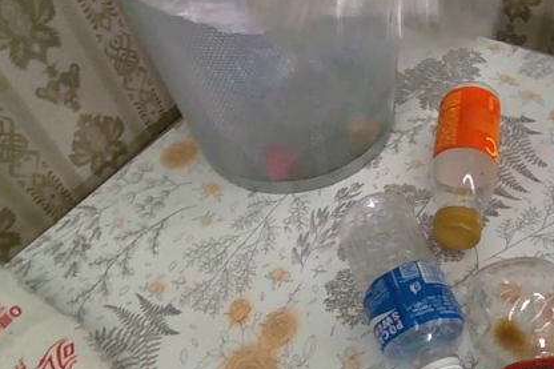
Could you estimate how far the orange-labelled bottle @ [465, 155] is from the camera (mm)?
About 441 millimetres

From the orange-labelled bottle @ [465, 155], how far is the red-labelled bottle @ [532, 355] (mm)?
About 177 millimetres

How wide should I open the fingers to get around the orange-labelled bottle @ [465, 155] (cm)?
About 5.6 centimetres

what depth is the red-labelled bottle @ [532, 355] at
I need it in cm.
About 34.6 centimetres

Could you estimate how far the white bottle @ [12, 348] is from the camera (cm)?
About 37.0 centimetres

